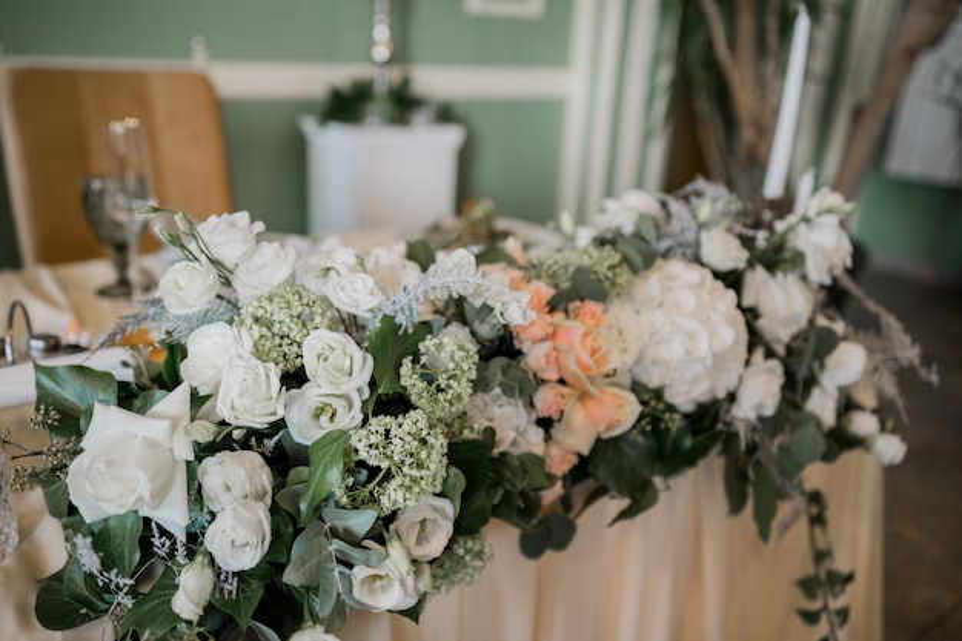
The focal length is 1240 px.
Input: So which is further, the green eucalyptus leaf at (323, 471) or the white pedestal at (380, 174)?
Output: white pedestal
Input: How far would I have to move to get from the white rose at (134, 464) to the surface at (541, 342) in a straight line in centimetres? Number only.
Output: 32.9
Input: Could you tell me how far apart the small white flower at (778, 305) and the green eucalyptus leaf at (323, 471) really are in centimetres? Number only.
Output: 46.9
Input: The white rose at (134, 464) and the small white flower at (778, 305): which of them is farther from the lens?
Output: small white flower
